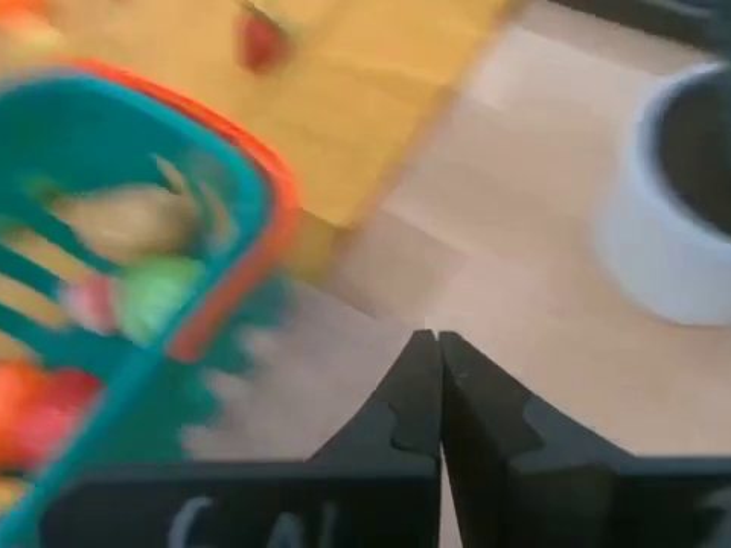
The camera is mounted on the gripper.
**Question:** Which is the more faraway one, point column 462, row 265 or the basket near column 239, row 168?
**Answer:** point column 462, row 265

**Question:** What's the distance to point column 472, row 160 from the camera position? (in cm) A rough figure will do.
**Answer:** 28 centimetres

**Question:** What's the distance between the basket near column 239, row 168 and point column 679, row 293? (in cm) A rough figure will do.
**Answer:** 20 centimetres

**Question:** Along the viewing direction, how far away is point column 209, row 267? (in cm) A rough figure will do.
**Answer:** 18 centimetres

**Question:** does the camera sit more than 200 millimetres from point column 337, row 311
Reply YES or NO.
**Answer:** YES

